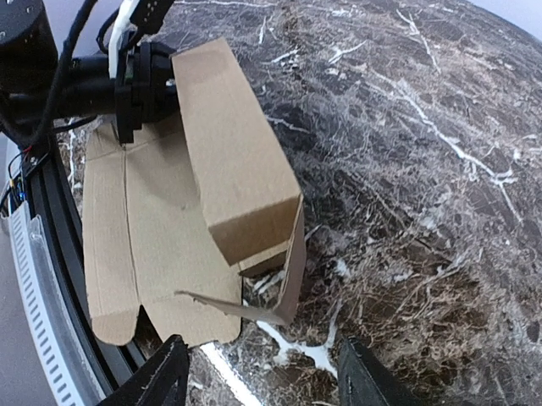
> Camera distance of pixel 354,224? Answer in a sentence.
The camera sees pixel 354,224 at a depth of 220 millimetres.
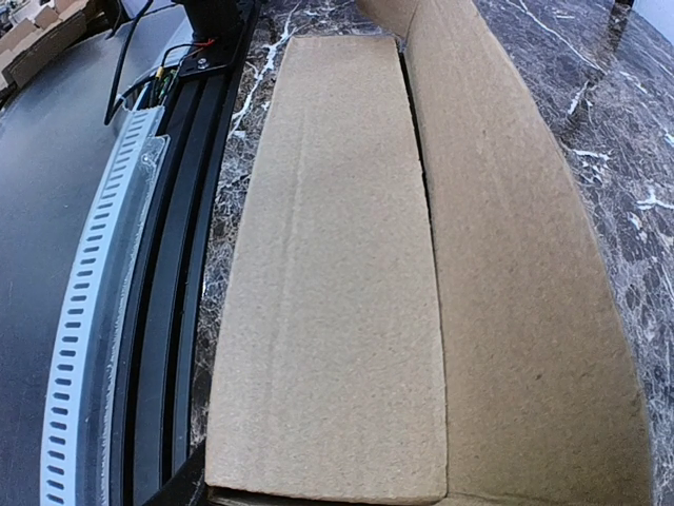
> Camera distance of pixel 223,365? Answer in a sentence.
The camera sees pixel 223,365 at a depth of 71 millimetres.
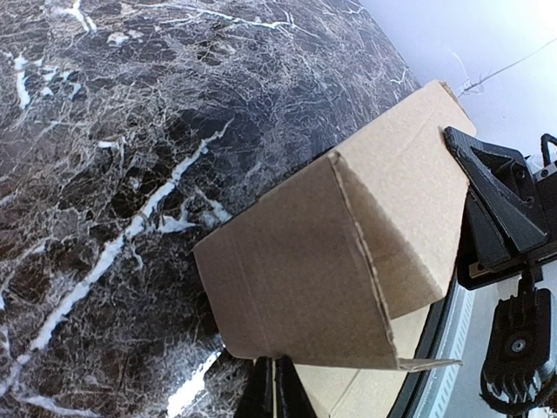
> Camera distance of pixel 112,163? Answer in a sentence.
The camera sees pixel 112,163 at a depth of 136 millimetres.
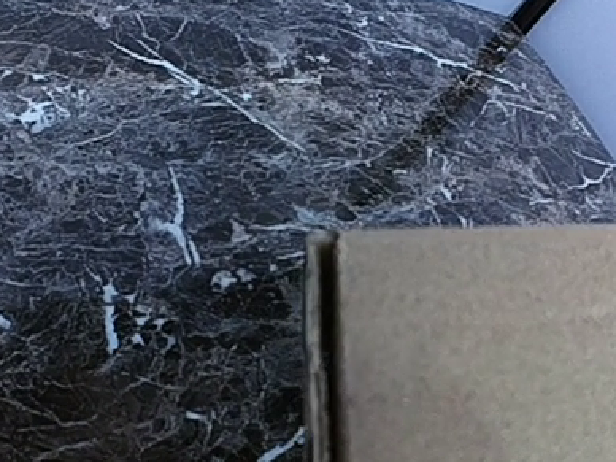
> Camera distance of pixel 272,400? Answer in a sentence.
The camera sees pixel 272,400 at a depth of 283 millimetres.
